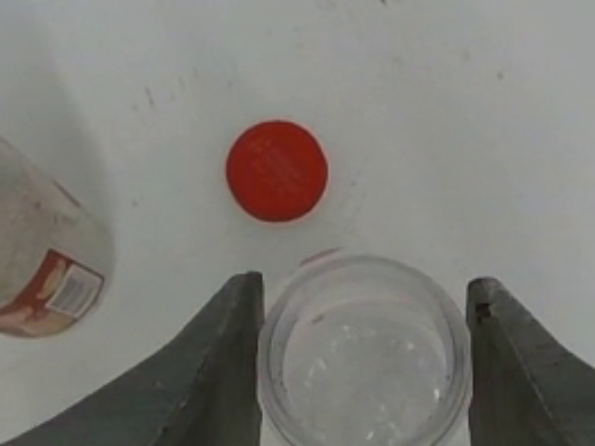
Q1. Let's figure out how wide the red cap is. Give it in centimeters.
A1. 4.1 cm

Q2. What's the camera depth reading for the red cap? Give it in centimeters.
A2. 35.0 cm

Q3. Work out how far the reddish label is from the camera's viewpoint. Give it in centimeters.
A3. 31.2 cm

